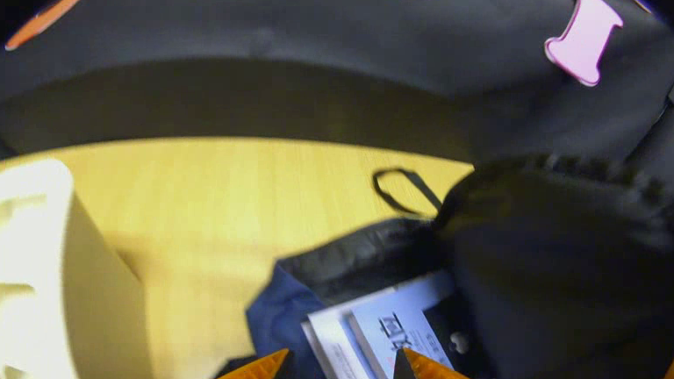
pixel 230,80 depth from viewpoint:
37.1 cm
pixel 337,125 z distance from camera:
46.9 cm
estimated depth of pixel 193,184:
37.1 cm
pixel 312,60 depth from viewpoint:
36.2 cm
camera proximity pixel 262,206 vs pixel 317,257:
Pixel 317,257
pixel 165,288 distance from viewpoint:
25.2 cm
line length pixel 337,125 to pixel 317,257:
27.8 cm
